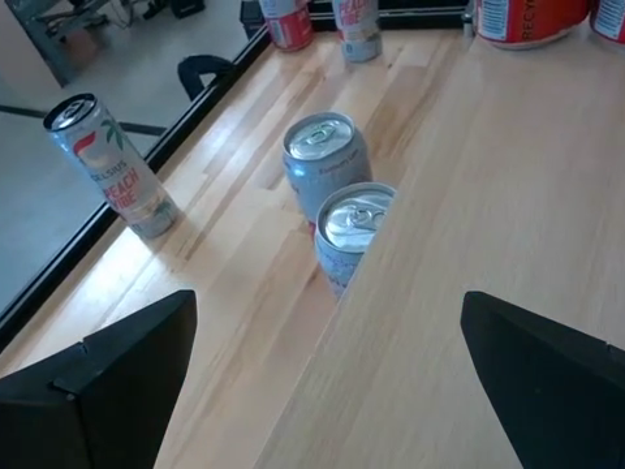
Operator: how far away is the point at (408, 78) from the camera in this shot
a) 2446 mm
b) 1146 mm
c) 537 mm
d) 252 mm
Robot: c
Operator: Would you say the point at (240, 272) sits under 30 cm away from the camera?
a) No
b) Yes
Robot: a
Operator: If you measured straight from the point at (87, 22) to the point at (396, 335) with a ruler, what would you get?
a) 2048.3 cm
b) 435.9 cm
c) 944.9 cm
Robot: b
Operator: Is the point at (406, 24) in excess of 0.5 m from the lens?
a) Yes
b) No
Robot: a
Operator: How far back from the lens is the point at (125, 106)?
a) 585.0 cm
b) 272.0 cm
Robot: b
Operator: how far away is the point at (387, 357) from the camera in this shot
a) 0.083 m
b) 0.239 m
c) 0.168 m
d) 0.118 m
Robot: c
